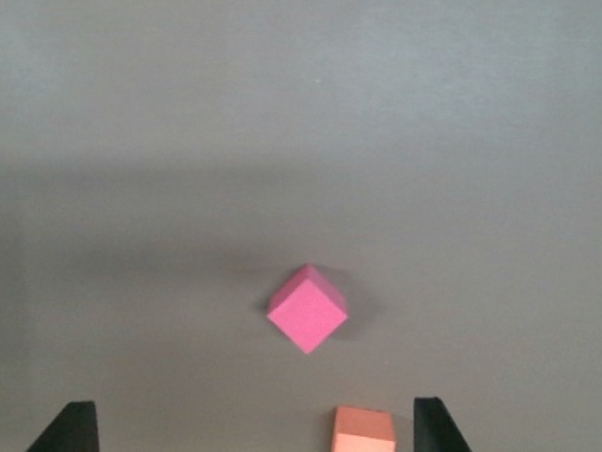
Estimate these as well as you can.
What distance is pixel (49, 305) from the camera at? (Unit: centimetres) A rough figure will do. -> 63 centimetres.
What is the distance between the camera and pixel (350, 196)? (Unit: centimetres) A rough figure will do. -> 59 centimetres.
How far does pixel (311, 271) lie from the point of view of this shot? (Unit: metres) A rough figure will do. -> 0.59 metres.
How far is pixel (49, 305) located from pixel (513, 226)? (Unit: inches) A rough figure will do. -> 21 inches.
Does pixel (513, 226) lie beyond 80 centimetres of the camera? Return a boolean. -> False
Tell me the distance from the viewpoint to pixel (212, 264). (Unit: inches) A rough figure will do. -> 24 inches.
